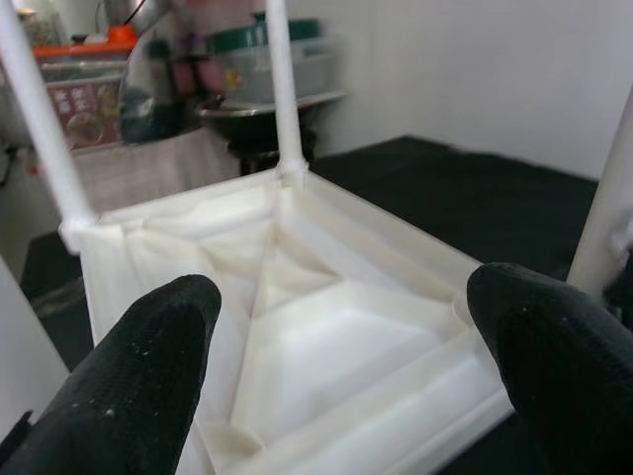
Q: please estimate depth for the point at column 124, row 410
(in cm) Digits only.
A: 6.1
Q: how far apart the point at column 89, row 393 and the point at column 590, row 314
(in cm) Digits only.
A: 7.9
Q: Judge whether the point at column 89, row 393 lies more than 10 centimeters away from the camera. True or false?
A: False.
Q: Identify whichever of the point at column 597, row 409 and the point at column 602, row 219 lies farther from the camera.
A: point at column 602, row 219
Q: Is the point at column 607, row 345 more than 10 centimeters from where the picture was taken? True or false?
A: False.
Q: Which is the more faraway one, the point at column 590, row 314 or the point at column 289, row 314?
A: point at column 289, row 314
